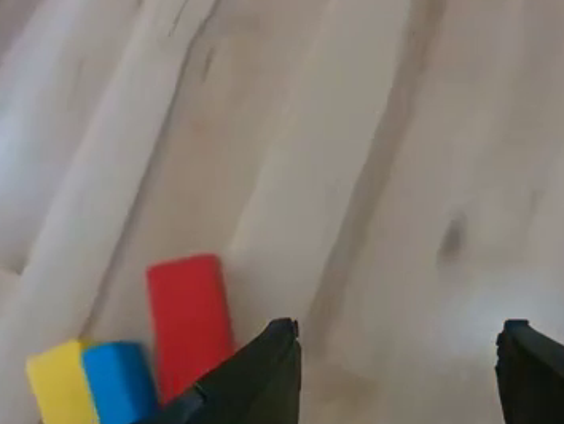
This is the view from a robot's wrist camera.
Q: To tow the red block at x=195, y=348 closer to the centre of the photo, which side of it should the rope be tied to, left or right?
[A] right
[B] left
A: A
Q: Tracing a straight line with your finger from the yellow block at x=56, y=375 toward the red block at x=195, y=348, do you move left or right?
[A] right
[B] left
A: A
